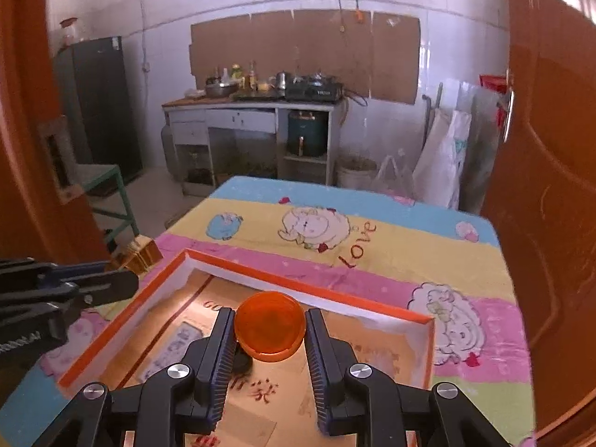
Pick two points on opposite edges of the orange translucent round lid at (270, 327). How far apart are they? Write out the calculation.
True size ≈ 3.2 cm
Edges: (270, 290), (270, 363)
Size in the image = 363 - 290 = 73 px
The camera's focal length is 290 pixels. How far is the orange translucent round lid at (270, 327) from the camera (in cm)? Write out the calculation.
Distance from the camera = focal length × true size / size in the image = 290 × 3.2 / 73 = 12.7 cm
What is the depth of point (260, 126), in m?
1.670
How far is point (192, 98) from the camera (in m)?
1.797
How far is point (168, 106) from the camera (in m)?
1.771
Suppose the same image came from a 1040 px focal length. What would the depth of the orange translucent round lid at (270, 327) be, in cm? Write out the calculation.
Distance from the camera = focal length × true size / size in the image = 1040 × 3.2 / 73 = 45.6 cm
